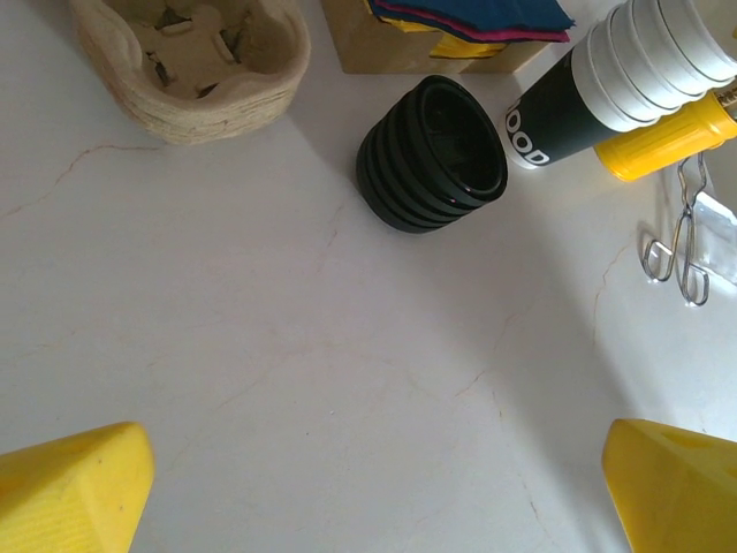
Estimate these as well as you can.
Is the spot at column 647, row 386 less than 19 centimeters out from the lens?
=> No.
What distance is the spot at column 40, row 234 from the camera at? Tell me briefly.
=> I'd say 24.2 centimeters.
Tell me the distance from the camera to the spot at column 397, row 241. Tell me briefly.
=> The spot at column 397, row 241 sits about 34.5 centimeters away.
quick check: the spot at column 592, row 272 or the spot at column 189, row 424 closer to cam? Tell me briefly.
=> The spot at column 189, row 424 is in front.
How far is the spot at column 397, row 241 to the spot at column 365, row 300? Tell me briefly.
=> Straight line: 5.5 centimeters.
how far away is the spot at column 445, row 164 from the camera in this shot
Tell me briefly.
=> 26.9 centimeters.
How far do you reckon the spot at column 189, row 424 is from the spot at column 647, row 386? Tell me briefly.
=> It's about 41.8 centimeters.
